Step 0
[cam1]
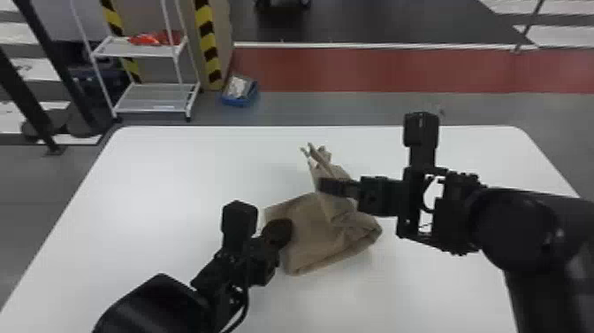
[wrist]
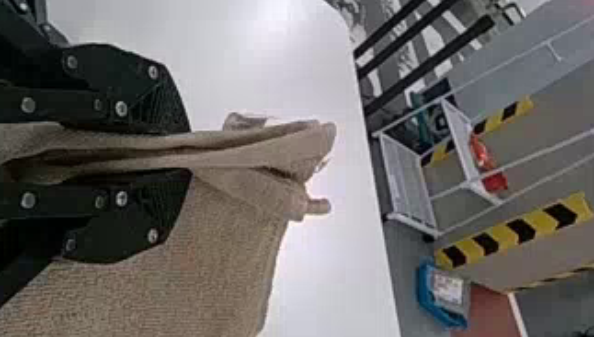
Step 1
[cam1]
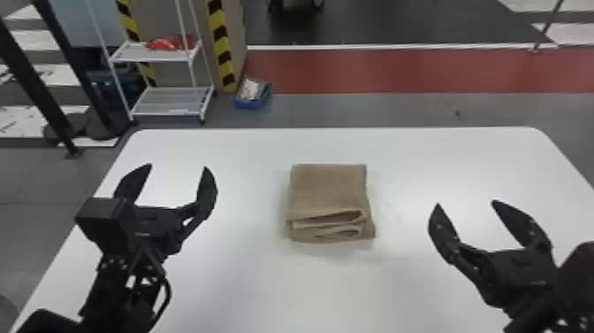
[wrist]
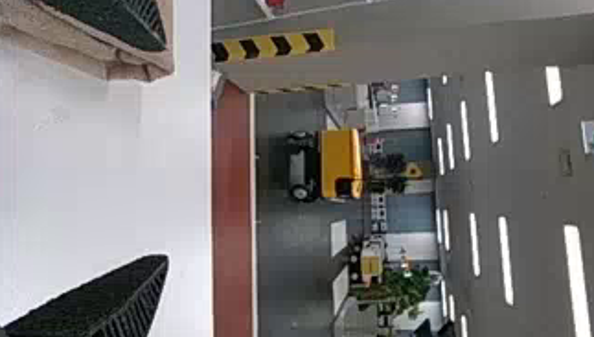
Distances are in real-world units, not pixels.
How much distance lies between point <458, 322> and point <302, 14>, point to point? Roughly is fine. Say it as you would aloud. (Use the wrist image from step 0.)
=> one hundred seventy-eight centimetres
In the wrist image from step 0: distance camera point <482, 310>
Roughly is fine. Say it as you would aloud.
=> two hundred thirty-three centimetres
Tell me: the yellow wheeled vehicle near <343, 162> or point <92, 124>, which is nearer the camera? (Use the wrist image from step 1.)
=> point <92, 124>
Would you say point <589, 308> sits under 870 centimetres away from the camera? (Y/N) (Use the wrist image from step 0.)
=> Y
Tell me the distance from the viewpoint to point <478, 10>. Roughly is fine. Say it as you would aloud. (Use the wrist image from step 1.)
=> two hundred centimetres
